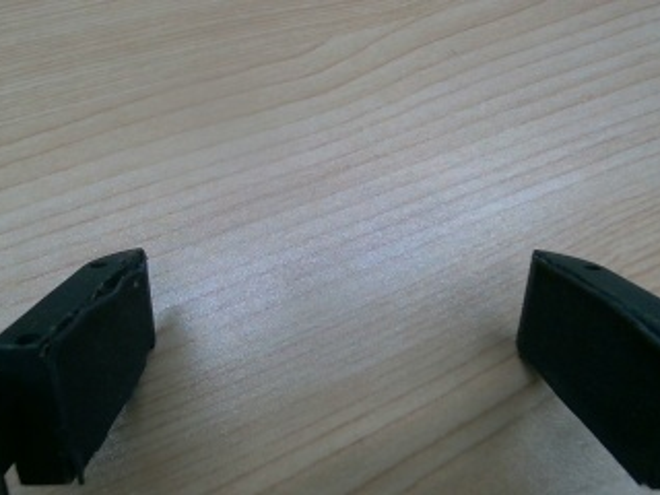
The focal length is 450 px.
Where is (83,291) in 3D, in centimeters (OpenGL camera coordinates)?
(-3.9, -0.7, -6.8)

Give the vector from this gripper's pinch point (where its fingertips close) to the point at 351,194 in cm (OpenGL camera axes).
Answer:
(0.5, 2.0, -0.7)

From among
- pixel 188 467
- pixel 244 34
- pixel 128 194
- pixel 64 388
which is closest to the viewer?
pixel 64 388

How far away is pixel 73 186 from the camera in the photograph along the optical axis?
0.375 ft

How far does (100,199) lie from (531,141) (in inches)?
4.78

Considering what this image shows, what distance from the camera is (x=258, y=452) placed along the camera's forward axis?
0.293 feet

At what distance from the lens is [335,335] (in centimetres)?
10.2

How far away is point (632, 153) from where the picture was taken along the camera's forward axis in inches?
5.28

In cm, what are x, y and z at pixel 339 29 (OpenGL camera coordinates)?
(0.3, 7.3, -15.1)

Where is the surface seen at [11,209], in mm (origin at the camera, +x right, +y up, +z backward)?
(-84, 10, -109)

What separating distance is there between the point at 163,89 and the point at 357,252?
0.259 feet

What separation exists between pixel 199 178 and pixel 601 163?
0.112 m

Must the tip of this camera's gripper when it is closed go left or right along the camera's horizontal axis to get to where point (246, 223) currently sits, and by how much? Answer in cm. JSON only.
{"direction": "left", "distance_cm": 2.2}

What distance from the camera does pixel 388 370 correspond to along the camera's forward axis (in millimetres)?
99

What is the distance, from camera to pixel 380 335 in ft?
0.338

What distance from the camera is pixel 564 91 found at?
144mm

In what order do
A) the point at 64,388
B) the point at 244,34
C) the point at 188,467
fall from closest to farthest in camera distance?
the point at 64,388 → the point at 188,467 → the point at 244,34

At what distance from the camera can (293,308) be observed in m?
0.104

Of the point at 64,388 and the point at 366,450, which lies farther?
the point at 366,450

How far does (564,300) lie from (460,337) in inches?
1.13

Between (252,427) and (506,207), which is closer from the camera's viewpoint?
(252,427)

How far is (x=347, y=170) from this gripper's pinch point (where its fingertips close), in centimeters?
3.0

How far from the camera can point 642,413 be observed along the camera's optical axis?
6.7cm

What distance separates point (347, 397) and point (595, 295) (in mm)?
50

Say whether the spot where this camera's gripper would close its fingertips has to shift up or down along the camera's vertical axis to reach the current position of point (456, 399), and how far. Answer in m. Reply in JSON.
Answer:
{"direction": "down", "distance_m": 0.026}

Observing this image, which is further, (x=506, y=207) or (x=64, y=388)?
(x=506, y=207)

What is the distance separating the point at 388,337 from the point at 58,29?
5.75 inches
